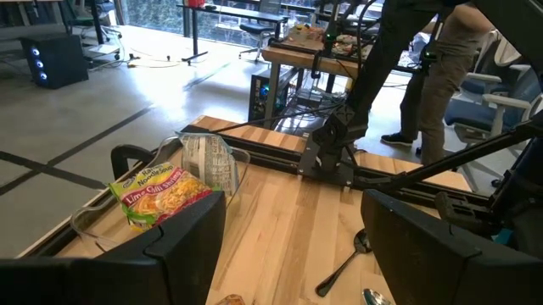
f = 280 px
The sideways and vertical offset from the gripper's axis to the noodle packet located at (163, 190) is 17.8 cm to the left and 13.6 cm down.
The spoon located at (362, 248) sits 41.9 cm from the gripper's fingertips.
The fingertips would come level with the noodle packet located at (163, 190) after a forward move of 27.5 cm.
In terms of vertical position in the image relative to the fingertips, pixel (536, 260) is further down.
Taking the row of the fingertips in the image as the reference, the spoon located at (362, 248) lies below it.
